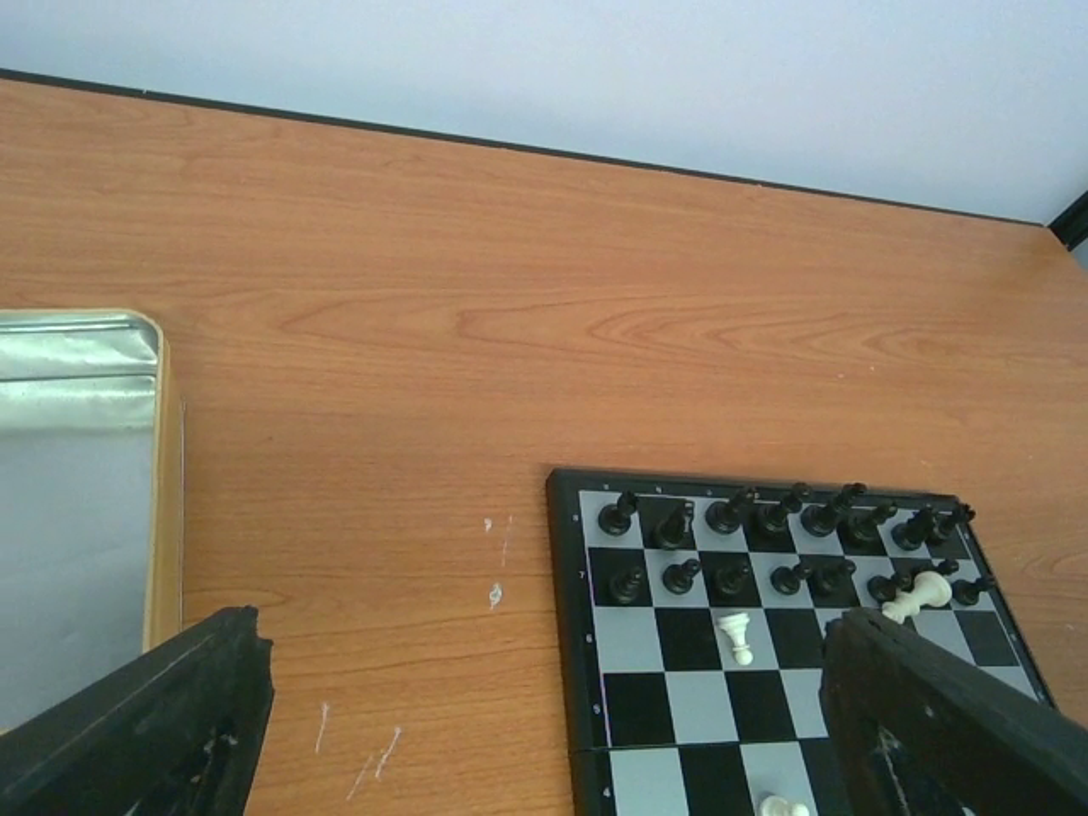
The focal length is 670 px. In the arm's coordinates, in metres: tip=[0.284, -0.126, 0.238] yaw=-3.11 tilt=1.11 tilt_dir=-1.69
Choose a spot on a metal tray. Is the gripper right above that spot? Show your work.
Metal tray: pixel (89, 400)
Spot straight below the gripper: below the picture
Error right in the picture ≈ -0.178 m
Error up in the picture ≈ 0.176 m
Picture right, in the arm's axes = (cos(yaw), sin(yaw)) = (cos(-3.11), sin(-3.11)) = (-1.000, -0.032)
Picture up, in the arm's axes = (-sin(yaw), cos(yaw)) = (0.032, -1.000)
Move = error right × picture right + error up × picture up = -0.178 × (-1.000, -0.032) + 0.176 × (0.032, -1.000) = (0.184, -0.170) m
Target = tip + move = (0.284, -0.126) + (0.184, -0.170) = (0.468, -0.296) m
Distance to move = √(0.184² + (-0.170)²) = 0.251 m
Lined up (within 0.02 m)? 0.251 ≥ 0.02, so no
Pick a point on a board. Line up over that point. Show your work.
Board: pixel (677, 730)
Spot straight below the gripper: below the picture
Error right in the picture ≈ 0.121 m
Error up in the picture ≈ 0.038 m
Picture right, in the arm's axes = (cos(yaw), sin(yaw)) = (cos(-3.11), sin(-3.11)) = (-1.000, -0.032)
Picture up, in the arm's axes = (-sin(yaw), cos(yaw)) = (0.032, -1.000)
Move = error right × picture right + error up × picture up = 0.121 × (-1.000, -0.032) + 0.038 × (0.032, -1.000) = (-0.120, -0.042) m
Target = tip + move = (0.284, -0.126) + (-0.120, -0.042) = (0.164, -0.168) m
Distance to move = √((-0.120)² + (-0.042)²) = 0.127 m
Lined up before moving (within 0.02 m)? 0.127 ≥ 0.02, so no
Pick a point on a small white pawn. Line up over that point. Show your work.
Small white pawn: pixel (735, 624)
Spot straight below the gripper: below the picture
Error right in the picture ≈ 0.152 m
Error up in the picture ≈ 0.084 m
Picture right, in the arm's axes = (cos(yaw), sin(yaw)) = (cos(-3.11), sin(-3.11)) = (-1.000, -0.032)
Picture up, in the arm's axes = (-sin(yaw), cos(yaw)) = (0.032, -1.000)
Move = error right × picture right + error up × picture up = 0.152 × (-1.000, -0.032) + 0.084 × (0.032, -1.000) = (-0.149, -0.089) m
Target = tip + move = (0.284, -0.126) + (-0.149, -0.089) = (0.135, -0.215) m
Distance to move = √((-0.149)² + (-0.089)²) = 0.174 m
Lined up before moving (within 0.02 m)? 0.174 ≥ 0.02, so no
